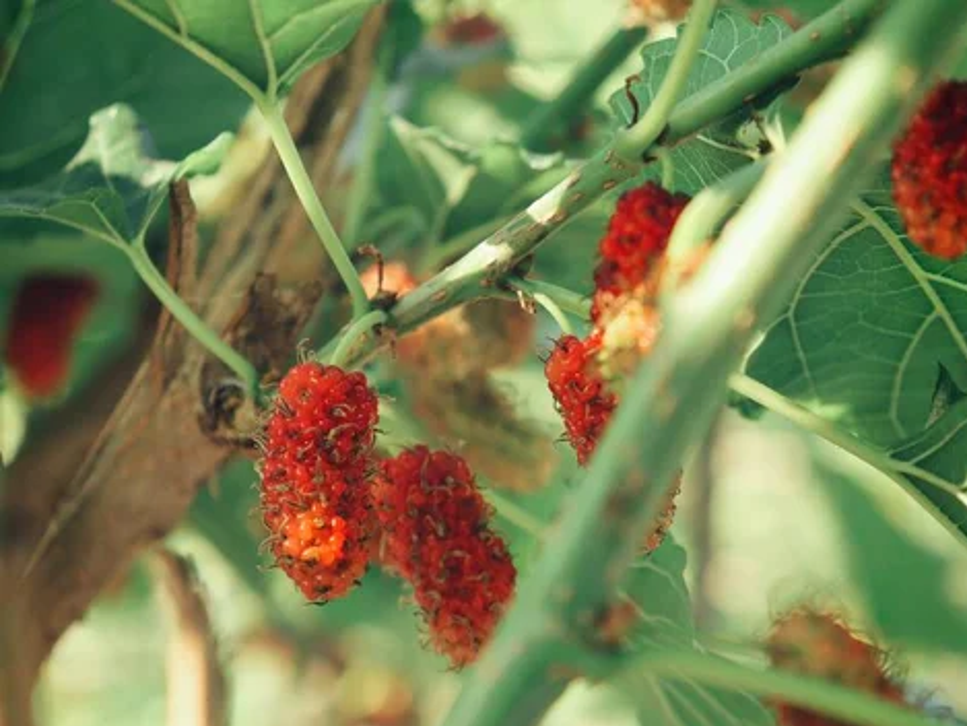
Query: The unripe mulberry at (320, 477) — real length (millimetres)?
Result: 24 millimetres
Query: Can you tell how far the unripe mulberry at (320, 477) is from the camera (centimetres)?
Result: 22.2 centimetres
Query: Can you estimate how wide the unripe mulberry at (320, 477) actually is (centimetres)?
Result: 1.1 centimetres
